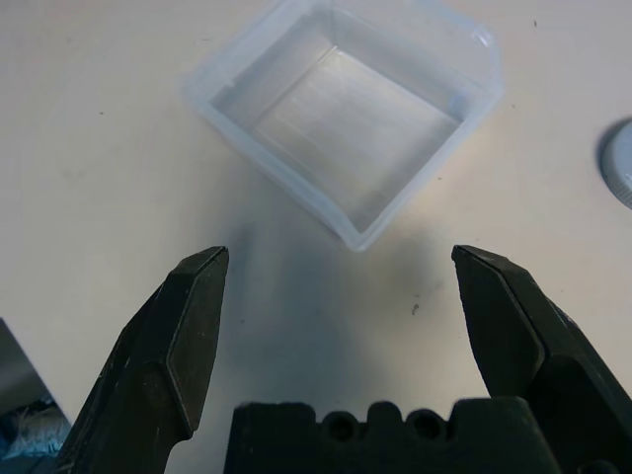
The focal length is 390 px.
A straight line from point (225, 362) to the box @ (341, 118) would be 13.2 cm long.
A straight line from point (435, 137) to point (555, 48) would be 8.1 cm long.
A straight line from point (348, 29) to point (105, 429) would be 22.8 cm long.
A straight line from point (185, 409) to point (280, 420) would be 3.0 cm long.
